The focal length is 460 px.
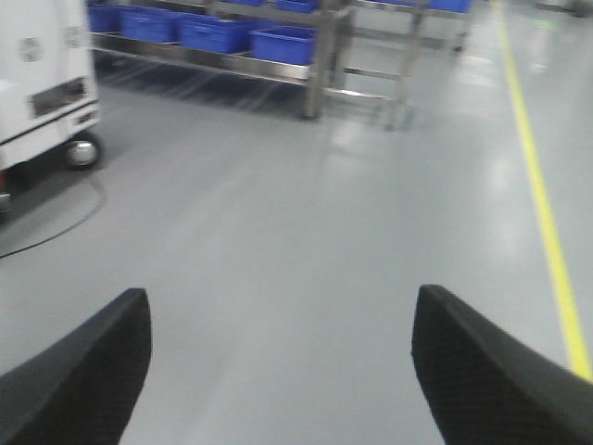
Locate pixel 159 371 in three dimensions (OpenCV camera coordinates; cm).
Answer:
(-34.4, 46.2, 125.6)

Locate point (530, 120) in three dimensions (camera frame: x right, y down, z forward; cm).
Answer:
(167.6, -55.8, 315.7)

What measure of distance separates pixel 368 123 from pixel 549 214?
1404 mm

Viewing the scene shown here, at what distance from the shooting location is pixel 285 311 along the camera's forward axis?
148.0 centimetres

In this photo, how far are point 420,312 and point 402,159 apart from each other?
8.070 feet

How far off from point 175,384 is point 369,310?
21.75 inches

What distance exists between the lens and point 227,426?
1.134 m

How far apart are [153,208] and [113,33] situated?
5.864 feet

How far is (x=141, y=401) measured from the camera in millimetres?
1172

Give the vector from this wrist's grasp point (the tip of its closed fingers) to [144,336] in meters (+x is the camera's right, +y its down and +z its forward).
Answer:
(-0.035, 0.003, -0.007)

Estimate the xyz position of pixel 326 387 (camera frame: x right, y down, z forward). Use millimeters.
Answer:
(111, 504, 1246)

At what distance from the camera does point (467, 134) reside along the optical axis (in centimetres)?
287.0

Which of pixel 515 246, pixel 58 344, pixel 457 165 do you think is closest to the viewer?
pixel 58 344

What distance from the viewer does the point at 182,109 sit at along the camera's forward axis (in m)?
2.963

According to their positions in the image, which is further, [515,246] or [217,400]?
[515,246]

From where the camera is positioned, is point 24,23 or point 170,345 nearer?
point 170,345

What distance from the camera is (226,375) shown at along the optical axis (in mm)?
1260

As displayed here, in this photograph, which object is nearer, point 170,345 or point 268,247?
point 170,345

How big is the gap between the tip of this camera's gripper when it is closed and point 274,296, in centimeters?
144.4

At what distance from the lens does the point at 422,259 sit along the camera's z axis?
1.432 m

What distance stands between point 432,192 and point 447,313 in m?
2.238

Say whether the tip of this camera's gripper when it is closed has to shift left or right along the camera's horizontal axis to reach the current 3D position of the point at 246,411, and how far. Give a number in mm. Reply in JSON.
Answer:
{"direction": "left", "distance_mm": 99}

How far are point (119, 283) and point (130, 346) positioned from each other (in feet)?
5.097

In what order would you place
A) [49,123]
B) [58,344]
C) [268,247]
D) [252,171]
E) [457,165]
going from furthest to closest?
[457,165] > [252,171] > [49,123] > [268,247] > [58,344]

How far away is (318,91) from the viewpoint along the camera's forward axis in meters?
2.854

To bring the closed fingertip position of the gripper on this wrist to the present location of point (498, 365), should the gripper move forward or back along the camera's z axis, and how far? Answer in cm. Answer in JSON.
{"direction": "back", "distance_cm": 4.9}

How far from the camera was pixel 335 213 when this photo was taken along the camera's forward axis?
2.004 m
